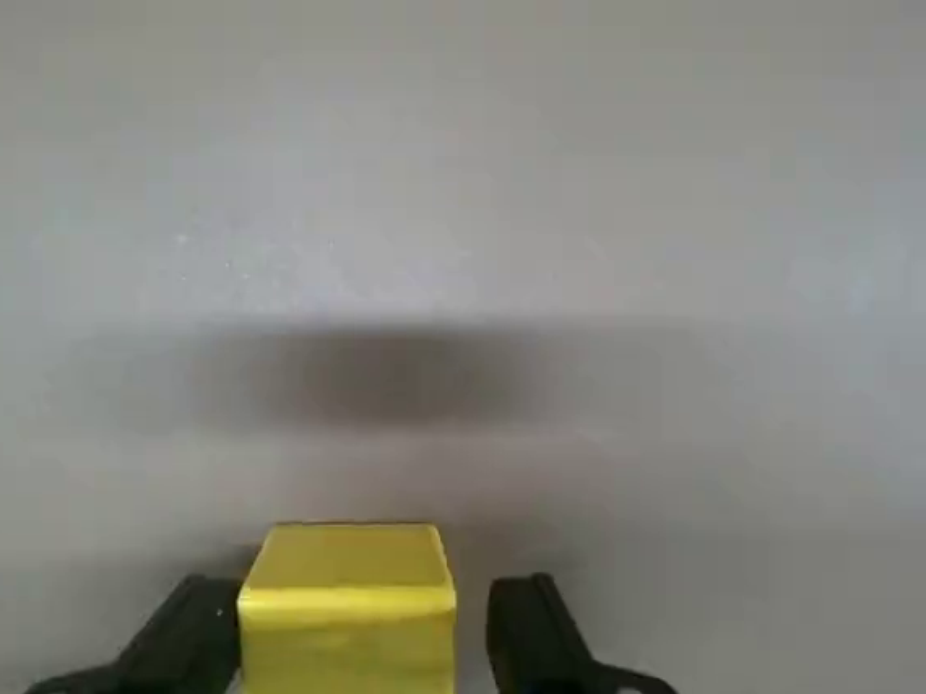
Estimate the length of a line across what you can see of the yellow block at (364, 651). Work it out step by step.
Real size ≈ 4.3 cm
Opposite edges: (242, 651), (452, 651)
Size in pixels = 452 − 242 = 210 px
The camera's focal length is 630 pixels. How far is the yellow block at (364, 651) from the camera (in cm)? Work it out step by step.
Depth = focal length × real size / size in pixels = 630 × 4.3 / 210 = 12.9 cm
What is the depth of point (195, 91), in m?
0.167
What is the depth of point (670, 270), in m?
0.179
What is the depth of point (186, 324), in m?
0.173
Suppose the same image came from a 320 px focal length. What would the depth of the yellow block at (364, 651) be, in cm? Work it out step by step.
Depth = focal length × real size / size in pixels = 320 × 4.3 / 210 = 6.6 cm
